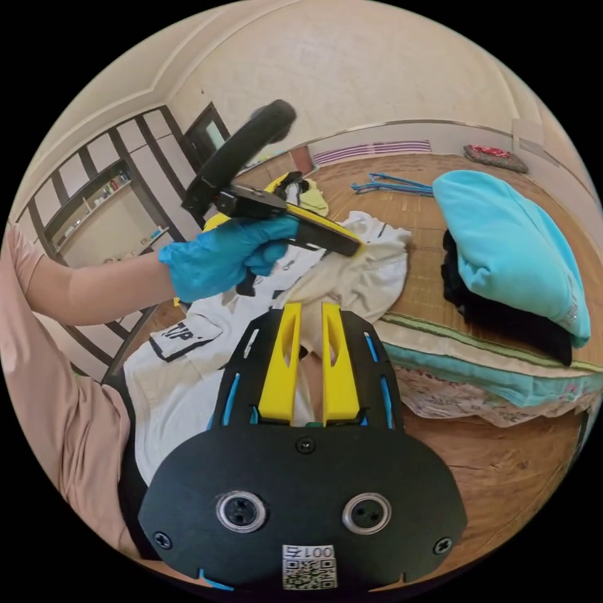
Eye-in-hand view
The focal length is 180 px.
### Pick the farther one: the spot at (257, 453) or the spot at (423, 235).
In terms of distance to the camera, between the spot at (257, 453) and the spot at (423, 235) the larger belongs to the spot at (423, 235).

### Pick the farther one: the spot at (421, 214) or the spot at (145, 314).
In terms of distance to the camera, between the spot at (421, 214) and the spot at (145, 314) the larger belongs to the spot at (145, 314).

### Pick the farther one: the spot at (151, 236) or the spot at (284, 159).
In terms of distance to the camera, between the spot at (151, 236) and the spot at (284, 159) the larger belongs to the spot at (151, 236).

